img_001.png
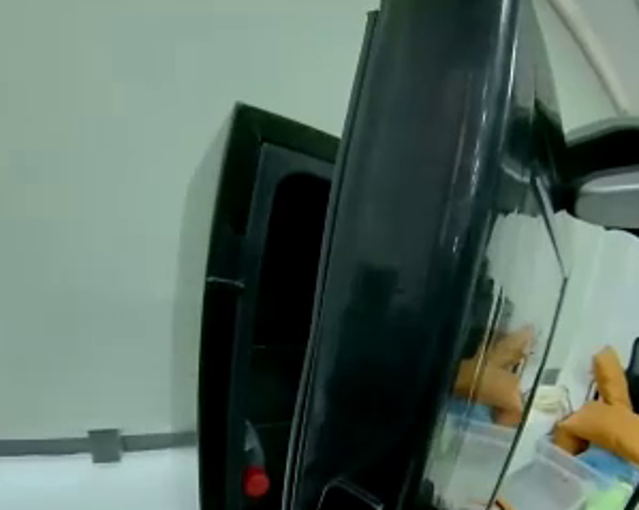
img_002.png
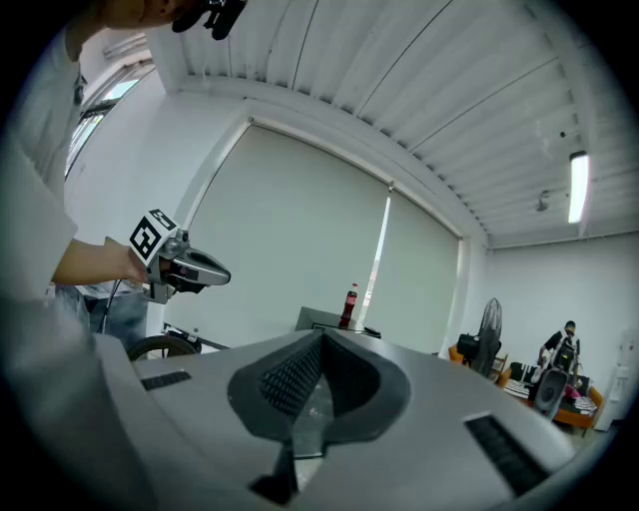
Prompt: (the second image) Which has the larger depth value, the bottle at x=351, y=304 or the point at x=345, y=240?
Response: point at x=345, y=240

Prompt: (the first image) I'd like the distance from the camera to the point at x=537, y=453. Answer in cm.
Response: 129.3

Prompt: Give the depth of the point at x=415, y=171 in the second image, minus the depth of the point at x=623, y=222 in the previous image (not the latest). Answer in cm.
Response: 135.8

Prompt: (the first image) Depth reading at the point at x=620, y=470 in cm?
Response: 97.4

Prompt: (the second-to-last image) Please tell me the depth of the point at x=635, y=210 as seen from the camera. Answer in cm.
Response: 13.4

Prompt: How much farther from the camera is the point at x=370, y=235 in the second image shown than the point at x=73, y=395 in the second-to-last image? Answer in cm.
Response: 88.0

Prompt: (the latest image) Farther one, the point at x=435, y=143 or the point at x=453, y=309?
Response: point at x=453, y=309

